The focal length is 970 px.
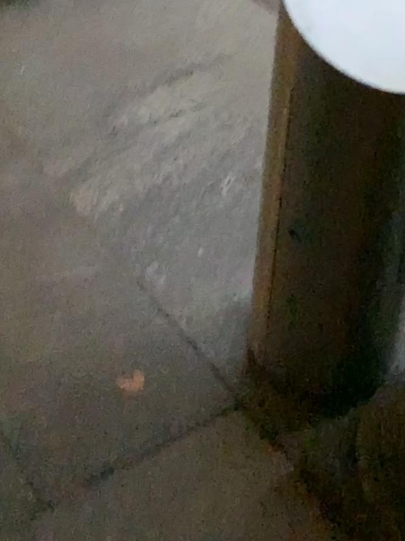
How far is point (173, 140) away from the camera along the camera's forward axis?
3160mm

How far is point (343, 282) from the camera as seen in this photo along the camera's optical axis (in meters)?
2.14

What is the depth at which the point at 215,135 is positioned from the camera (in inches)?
126

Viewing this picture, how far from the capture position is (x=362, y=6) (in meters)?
1.85

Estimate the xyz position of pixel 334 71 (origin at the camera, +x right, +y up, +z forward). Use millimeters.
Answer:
(247, 370, 1787)

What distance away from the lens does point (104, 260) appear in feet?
8.97

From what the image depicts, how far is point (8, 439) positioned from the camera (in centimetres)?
228

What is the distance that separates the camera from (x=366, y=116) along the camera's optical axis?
1.84 metres

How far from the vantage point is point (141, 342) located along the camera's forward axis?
2507 millimetres

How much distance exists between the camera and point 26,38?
3.61 meters
